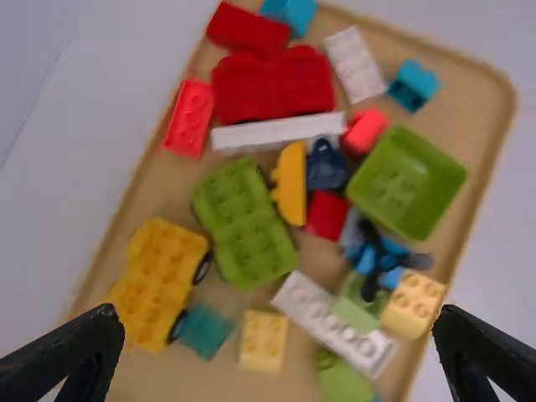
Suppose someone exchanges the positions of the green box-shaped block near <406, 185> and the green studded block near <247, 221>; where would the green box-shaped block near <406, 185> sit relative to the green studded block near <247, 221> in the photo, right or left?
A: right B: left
B: left
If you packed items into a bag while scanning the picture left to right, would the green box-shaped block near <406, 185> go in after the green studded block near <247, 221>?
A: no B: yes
B: yes
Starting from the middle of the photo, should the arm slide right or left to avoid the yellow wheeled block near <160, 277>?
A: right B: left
A: right
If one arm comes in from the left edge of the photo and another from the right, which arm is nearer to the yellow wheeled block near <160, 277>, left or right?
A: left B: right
A: left
